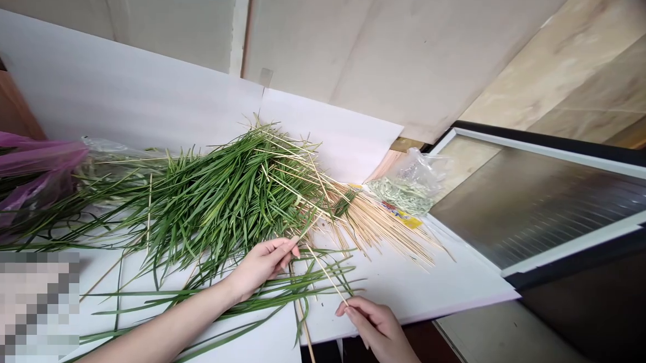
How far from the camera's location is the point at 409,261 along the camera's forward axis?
46.7cm

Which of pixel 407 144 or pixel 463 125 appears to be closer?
pixel 463 125

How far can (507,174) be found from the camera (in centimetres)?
65.3

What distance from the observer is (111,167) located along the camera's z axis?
1.150 ft

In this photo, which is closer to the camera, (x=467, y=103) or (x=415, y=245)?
(x=415, y=245)

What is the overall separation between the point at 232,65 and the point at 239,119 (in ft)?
0.556

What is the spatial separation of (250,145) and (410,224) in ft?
2.011

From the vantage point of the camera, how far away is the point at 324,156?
698 millimetres

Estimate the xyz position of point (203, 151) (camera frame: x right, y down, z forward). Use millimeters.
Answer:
(-346, -115, 475)

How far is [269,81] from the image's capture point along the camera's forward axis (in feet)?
1.569

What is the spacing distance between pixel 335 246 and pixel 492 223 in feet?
2.655

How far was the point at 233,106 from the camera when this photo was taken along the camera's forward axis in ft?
1.523

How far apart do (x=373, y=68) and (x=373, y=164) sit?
1.419 feet

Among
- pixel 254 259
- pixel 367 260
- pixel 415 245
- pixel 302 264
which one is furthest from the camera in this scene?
pixel 415 245

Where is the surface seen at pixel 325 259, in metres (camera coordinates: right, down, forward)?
(0.003, 0.221, 0.380)

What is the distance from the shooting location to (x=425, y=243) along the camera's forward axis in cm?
55.9

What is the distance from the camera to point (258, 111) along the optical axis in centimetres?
50.4

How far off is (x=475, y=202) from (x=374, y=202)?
41.8cm

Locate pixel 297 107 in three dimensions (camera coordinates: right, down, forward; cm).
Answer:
(-8.4, -31.2, 54.8)

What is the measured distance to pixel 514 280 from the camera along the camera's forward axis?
524mm

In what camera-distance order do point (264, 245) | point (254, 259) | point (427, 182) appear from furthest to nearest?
point (427, 182), point (264, 245), point (254, 259)

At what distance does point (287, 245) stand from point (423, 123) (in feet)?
2.487
